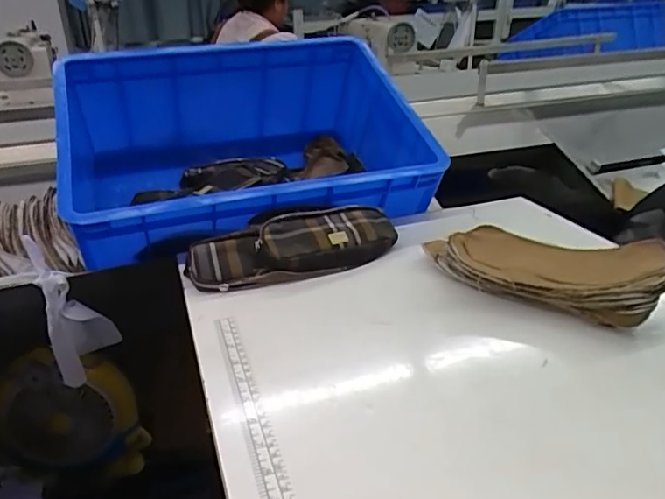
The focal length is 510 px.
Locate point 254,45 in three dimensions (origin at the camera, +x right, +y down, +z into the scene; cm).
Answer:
(-13.6, -35.4, 87.6)

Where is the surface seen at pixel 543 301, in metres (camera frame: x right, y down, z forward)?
(0.208, 0.052, 0.526)

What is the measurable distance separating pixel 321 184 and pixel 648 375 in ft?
1.314

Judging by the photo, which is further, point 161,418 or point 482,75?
point 482,75

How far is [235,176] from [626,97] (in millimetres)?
1063

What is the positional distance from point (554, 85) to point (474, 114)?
0.245 m

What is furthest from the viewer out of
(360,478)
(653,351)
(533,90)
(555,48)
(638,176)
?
(555,48)

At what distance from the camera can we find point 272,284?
582mm

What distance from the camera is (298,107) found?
93.0 centimetres

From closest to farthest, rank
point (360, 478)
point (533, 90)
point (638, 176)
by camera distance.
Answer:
point (360, 478) → point (638, 176) → point (533, 90)

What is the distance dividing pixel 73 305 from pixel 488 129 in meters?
0.894

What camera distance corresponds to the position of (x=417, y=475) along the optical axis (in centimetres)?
56.4

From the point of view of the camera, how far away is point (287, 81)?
86.1 cm

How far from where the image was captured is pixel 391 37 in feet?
6.066

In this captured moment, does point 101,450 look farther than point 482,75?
No

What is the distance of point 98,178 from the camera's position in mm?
840

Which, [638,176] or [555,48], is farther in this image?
[555,48]

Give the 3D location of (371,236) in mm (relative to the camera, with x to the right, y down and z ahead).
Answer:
(47, -16, 638)

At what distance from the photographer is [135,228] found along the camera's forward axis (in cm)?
61.1

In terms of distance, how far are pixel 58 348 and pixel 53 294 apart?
74 millimetres

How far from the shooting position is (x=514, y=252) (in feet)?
1.856

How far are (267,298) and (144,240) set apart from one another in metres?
0.190

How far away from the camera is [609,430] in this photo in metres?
0.490
